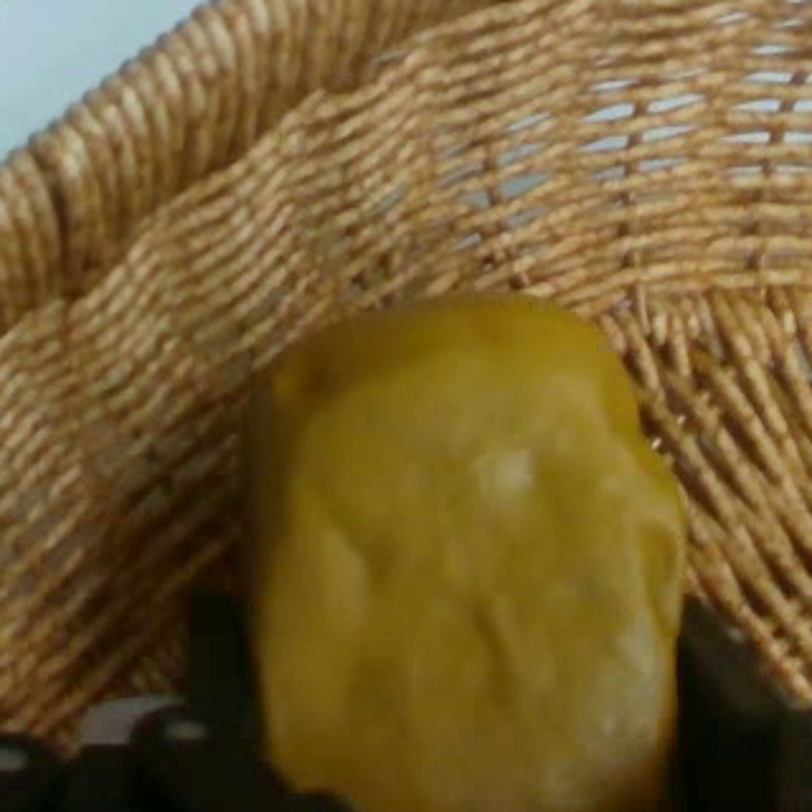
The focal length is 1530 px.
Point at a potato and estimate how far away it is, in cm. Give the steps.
Location: (470, 584)
Edges: (253, 608), (684, 599)
Apparent span = √((684 - 253)² + (608 - 599)²) = 431 px
Actual span ≈ 4.3 cm
Distance = focal length × actual span / apparent span = 1530 × 4.3 / 431 = 15.3 cm
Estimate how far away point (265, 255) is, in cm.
20.8
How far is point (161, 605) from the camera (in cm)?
21.5
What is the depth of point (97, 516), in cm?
21.0
